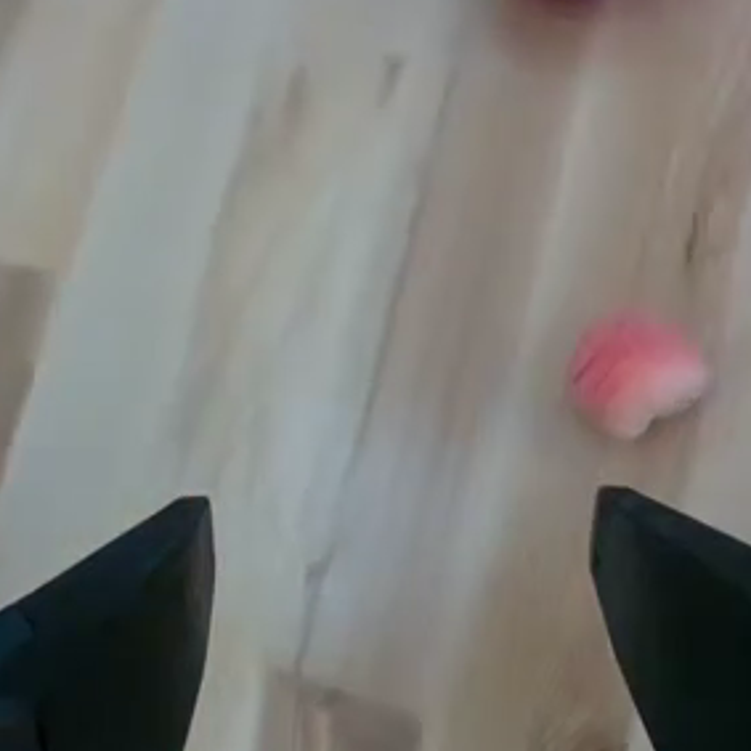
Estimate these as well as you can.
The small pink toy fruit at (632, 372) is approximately 27 millimeters in width.
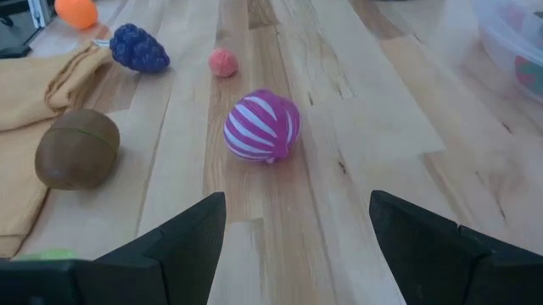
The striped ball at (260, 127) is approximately 47 millimeters in width.
